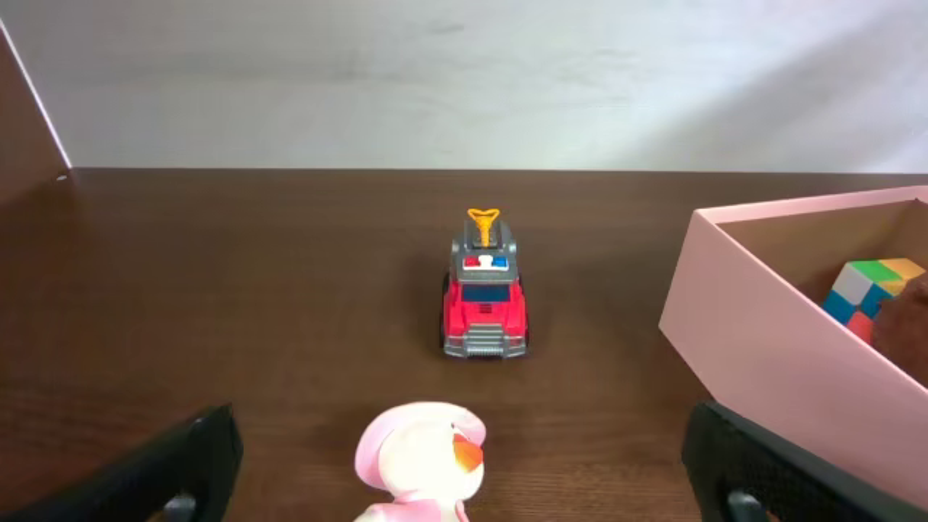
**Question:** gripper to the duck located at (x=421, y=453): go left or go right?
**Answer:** left

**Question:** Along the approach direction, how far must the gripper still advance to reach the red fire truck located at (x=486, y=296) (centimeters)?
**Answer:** 20.7 cm

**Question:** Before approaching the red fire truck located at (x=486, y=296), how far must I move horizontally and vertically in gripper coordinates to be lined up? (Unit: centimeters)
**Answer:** right: 1.4 cm, down: 9.0 cm

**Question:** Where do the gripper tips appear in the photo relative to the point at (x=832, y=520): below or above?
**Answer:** above

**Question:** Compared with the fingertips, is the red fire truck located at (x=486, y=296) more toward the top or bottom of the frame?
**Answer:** top

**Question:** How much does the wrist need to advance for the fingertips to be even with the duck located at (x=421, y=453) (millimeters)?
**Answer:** 93 mm

